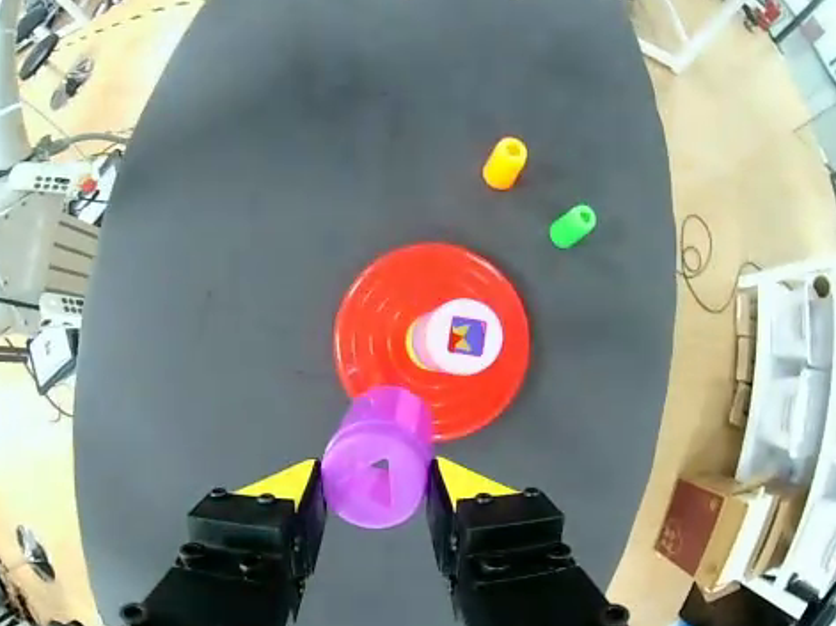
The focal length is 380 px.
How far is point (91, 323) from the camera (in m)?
0.351
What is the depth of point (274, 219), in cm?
34.5
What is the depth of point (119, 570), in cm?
34.0
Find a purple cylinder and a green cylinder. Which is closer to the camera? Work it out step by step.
Purple cylinder: at (380, 451), depth ≈ 10.7 cm
Green cylinder: at (574, 226), depth ≈ 29.6 cm
Depths: 10.7 < 29.6
Answer: purple cylinder
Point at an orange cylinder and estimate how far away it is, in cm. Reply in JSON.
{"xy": [506, 162], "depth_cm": 29.5}
